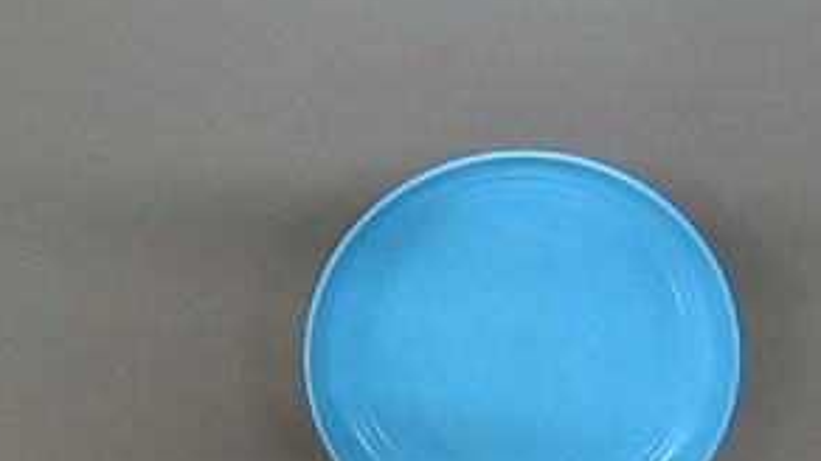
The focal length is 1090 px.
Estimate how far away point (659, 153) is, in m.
0.483
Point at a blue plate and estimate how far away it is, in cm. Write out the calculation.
Pixel: (524, 327)
Edges: (305, 356), (738, 356)
Apparent size = 738 - 305 = 433 px
Actual size: about 19.7 cm
Depth = focal length * actual size / apparent size = 1090 * 19.7 / 433 = 49.6 cm
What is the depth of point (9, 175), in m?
0.504
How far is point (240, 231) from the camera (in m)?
0.507
